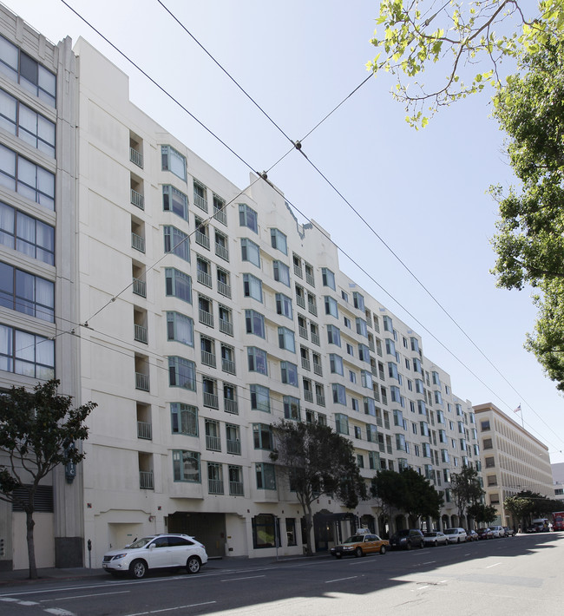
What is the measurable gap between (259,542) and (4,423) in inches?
866

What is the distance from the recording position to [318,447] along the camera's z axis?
41.7 metres

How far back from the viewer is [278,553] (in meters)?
43.0

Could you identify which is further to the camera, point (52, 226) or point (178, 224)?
point (178, 224)

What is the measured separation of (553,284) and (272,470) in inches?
1068

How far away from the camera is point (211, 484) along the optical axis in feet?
125

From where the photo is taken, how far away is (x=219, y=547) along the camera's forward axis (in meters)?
39.6

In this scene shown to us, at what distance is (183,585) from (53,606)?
196 inches

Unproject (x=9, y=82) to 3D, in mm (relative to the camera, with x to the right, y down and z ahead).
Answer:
(-12253, -10143, 30062)

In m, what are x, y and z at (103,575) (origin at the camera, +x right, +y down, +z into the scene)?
(-6.39, 9.59, 23.92)

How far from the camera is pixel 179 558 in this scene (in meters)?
23.9

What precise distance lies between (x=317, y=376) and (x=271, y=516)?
13.8m

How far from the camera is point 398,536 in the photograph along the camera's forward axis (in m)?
49.4

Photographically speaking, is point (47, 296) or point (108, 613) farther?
point (47, 296)

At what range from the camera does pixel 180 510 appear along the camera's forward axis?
35.4 m

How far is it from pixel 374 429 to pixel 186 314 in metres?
31.1

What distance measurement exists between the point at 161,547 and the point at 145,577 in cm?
115

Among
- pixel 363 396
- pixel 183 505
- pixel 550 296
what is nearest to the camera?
pixel 550 296

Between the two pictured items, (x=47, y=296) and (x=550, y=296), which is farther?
(x=47, y=296)

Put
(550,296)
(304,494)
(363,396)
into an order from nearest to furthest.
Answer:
1. (550,296)
2. (304,494)
3. (363,396)

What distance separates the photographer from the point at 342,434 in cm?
5481

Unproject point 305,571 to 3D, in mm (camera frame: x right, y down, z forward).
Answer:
(824, 9094, 23047)

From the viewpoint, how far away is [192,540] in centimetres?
2498
